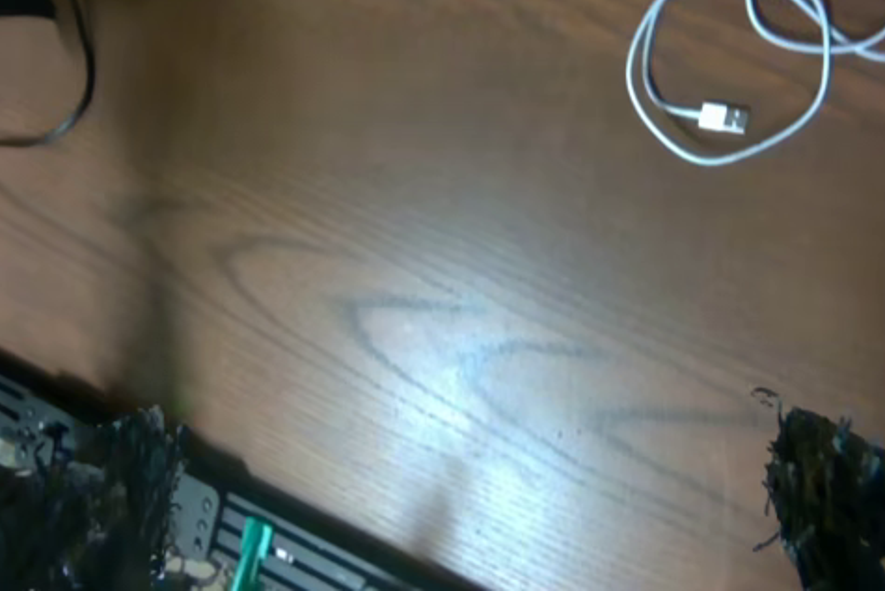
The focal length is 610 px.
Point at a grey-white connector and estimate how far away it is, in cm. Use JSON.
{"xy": [720, 118], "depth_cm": 35.2}
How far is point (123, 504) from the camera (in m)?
0.087
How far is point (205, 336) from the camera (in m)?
0.478
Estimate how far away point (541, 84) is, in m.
0.382
